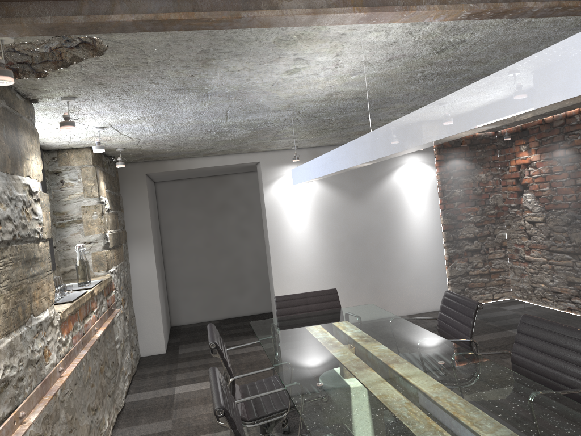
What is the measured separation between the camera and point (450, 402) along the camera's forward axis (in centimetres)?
183

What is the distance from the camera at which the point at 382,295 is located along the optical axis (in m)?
6.12

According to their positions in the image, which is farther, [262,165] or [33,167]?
[262,165]

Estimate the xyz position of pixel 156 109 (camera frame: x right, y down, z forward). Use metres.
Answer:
(-0.81, -0.66, 3.05)

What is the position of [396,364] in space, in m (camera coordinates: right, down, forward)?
(0.49, 0.67, 2.31)

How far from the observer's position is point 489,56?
2636 mm

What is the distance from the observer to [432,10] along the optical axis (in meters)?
1.63

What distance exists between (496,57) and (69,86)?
2.16m

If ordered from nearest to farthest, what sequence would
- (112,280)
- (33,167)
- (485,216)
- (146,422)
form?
(33,167)
(146,422)
(112,280)
(485,216)

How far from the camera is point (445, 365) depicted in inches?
87.6

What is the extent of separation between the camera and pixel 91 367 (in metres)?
3.18

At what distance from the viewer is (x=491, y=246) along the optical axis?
525cm

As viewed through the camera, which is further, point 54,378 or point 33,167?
point 33,167

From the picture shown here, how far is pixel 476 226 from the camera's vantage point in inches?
216

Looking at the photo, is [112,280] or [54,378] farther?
[112,280]

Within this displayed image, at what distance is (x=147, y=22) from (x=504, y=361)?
12.9ft

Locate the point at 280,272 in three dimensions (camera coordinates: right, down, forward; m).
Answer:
(-0.12, 0.64, 5.87)

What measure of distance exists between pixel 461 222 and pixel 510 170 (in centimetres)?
111

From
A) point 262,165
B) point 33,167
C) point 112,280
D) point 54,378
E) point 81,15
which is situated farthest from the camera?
point 262,165

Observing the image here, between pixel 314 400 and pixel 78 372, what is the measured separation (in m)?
1.55

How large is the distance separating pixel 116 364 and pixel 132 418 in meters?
0.45

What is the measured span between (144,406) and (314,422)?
2726 millimetres

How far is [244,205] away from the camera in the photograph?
7156 mm
